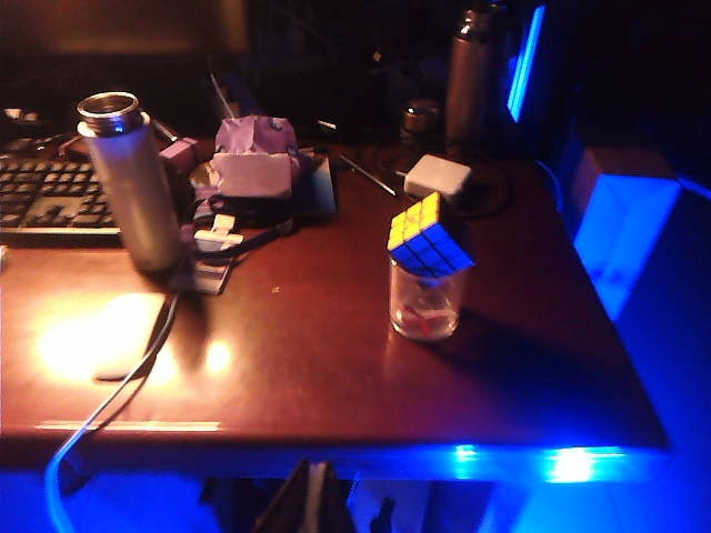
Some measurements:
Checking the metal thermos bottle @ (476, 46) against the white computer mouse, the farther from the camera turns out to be the metal thermos bottle.
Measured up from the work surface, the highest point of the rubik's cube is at 5.8 inches.
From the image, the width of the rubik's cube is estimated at 2.6 inches.
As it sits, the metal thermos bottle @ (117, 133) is 7.6 inches tall.
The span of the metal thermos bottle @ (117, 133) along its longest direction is 8.0 inches.
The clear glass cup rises 3.2 inches from the work surface.
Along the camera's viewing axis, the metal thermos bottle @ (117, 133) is 19.6 inches out.
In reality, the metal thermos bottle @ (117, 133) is 2.4 inches wide.
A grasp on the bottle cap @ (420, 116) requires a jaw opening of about 2.3 inches.
